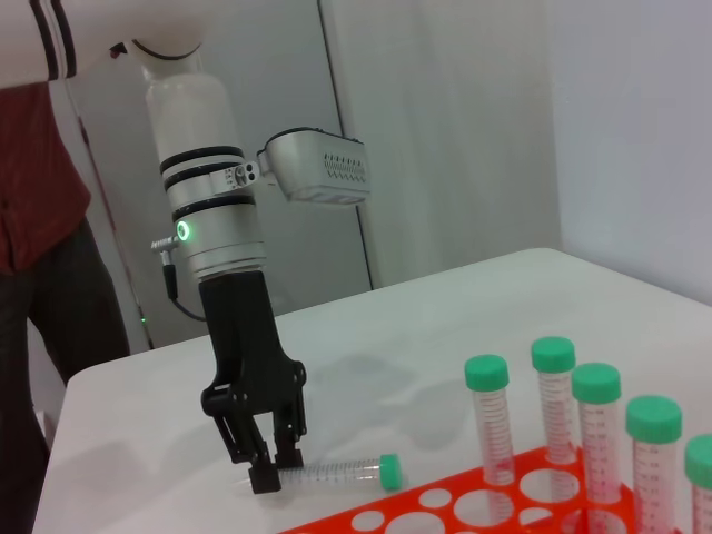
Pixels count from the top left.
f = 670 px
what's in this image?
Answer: A white robot arm with a black gripper is at a capped clear tube lying on a white table, next to a red rack holding more green-capped tubes, with a person standing at the left.
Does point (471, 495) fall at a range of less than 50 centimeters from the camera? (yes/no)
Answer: Yes.
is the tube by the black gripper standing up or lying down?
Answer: It's lying down on the table.
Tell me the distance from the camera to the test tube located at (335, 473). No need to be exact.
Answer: 49 centimeters.
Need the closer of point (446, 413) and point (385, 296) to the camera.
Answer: Point (446, 413).
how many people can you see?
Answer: One, partly in view.
